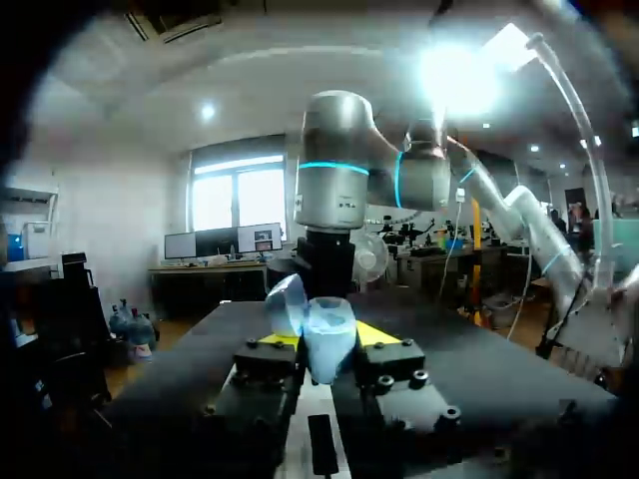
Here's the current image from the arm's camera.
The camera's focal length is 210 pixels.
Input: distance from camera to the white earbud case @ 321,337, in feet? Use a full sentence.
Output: The photo places the white earbud case @ 321,337 at a depth of 0.3 ft.
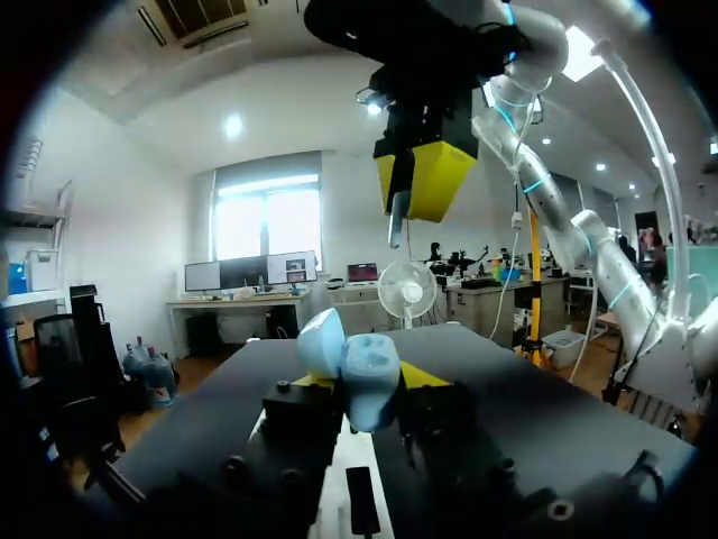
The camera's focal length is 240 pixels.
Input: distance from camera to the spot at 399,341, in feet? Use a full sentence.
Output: The photo places the spot at 399,341 at a depth of 2.0 ft.
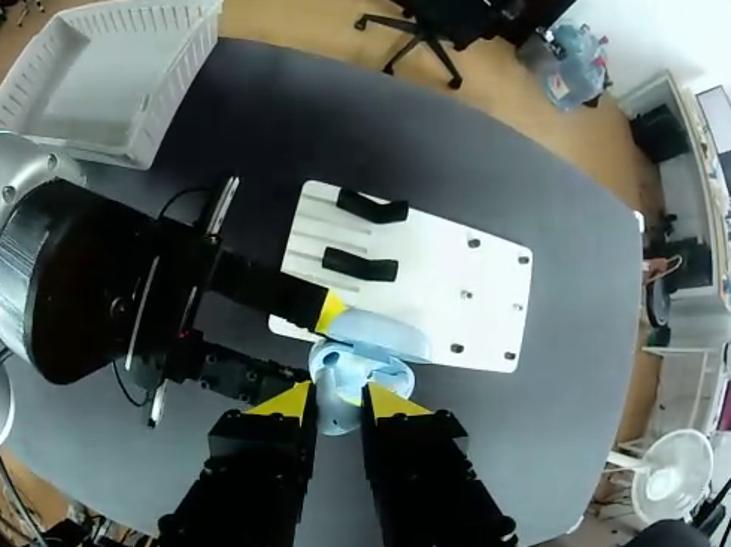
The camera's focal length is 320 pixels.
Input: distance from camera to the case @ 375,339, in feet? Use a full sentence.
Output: The photo places the case @ 375,339 at a depth of 0.4 ft.
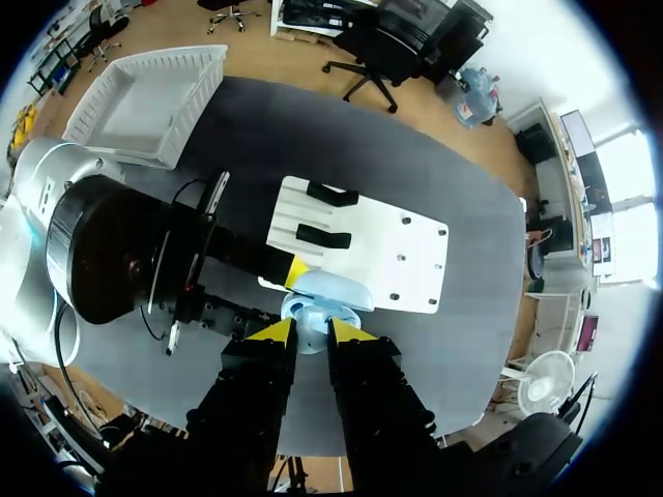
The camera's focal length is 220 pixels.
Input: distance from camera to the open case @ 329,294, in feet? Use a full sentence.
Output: The photo places the open case @ 329,294 at a depth of 0.4 ft.
